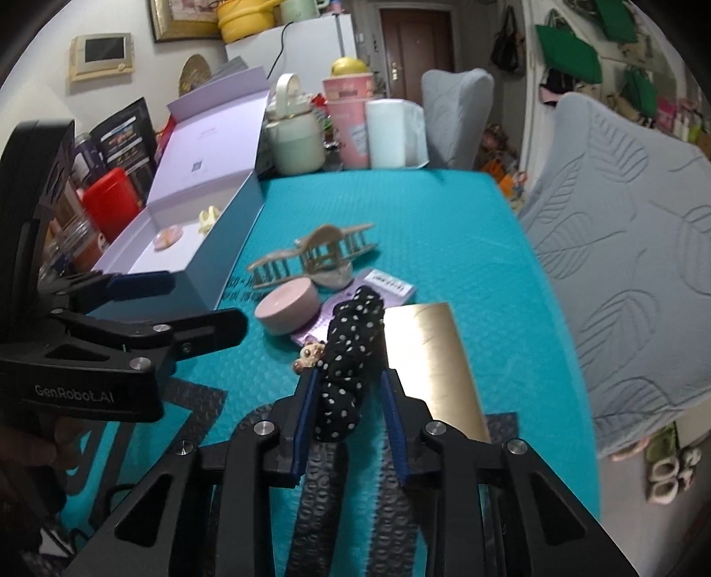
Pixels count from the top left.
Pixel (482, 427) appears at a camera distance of 11.1 centimeters.
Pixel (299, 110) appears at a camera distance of 36.6 centimeters.
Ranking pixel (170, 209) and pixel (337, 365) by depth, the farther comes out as pixel (170, 209).
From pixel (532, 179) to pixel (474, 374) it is 200.2 centimeters.
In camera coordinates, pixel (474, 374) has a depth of 16.6 centimeters.
